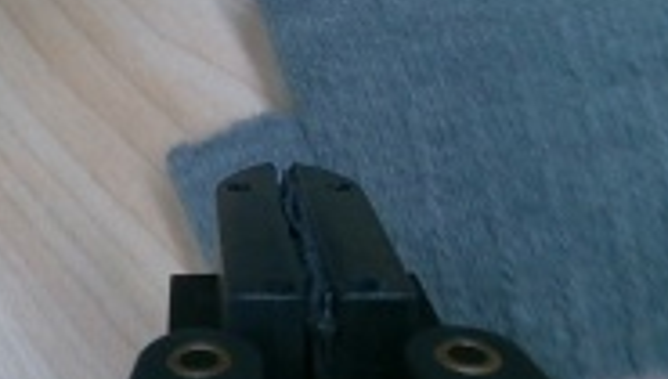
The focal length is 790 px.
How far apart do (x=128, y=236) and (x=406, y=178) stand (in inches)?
2.31

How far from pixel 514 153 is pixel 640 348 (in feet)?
0.147

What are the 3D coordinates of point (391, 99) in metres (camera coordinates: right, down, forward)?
(0.011, -0.019, 0.167)

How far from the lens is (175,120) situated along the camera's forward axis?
168mm

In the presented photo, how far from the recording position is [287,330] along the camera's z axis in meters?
0.076

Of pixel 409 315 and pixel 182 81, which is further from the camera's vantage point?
pixel 182 81

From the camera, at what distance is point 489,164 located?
166mm

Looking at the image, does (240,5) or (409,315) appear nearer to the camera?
(409,315)

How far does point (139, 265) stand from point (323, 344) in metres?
0.091

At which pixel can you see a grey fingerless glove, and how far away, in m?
(518, 138), 0.168 m

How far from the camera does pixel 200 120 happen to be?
0.552 feet

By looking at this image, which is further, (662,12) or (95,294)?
(662,12)

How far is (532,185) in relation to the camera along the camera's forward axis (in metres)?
0.167

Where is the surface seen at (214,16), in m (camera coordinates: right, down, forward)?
(-0.027, -0.039, 0.174)

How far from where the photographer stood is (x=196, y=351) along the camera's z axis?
0.070 m

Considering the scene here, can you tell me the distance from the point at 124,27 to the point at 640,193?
0.114m

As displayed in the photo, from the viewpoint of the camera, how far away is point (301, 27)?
16.9 cm

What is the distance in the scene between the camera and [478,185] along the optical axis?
16.5cm
